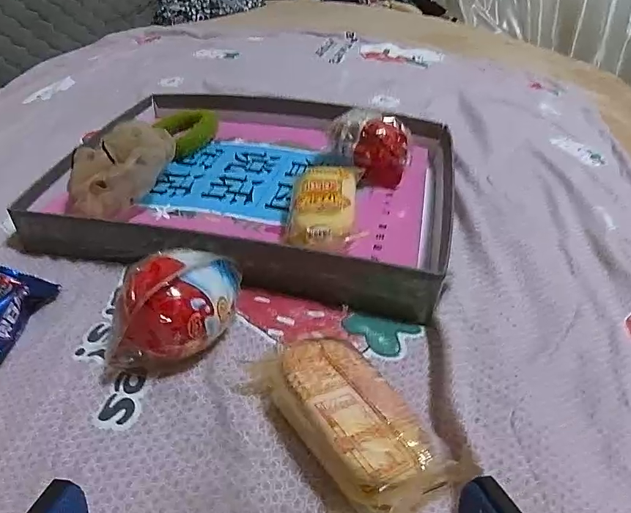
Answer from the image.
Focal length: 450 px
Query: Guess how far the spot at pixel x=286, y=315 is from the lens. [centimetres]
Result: approximately 24.5 cm
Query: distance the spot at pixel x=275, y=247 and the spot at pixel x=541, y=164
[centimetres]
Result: approximately 32.7 cm
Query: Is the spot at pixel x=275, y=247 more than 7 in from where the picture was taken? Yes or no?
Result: yes
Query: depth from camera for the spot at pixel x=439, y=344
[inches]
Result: approximately 8.9 in
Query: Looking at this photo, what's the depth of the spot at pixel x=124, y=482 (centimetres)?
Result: approximately 15.0 cm
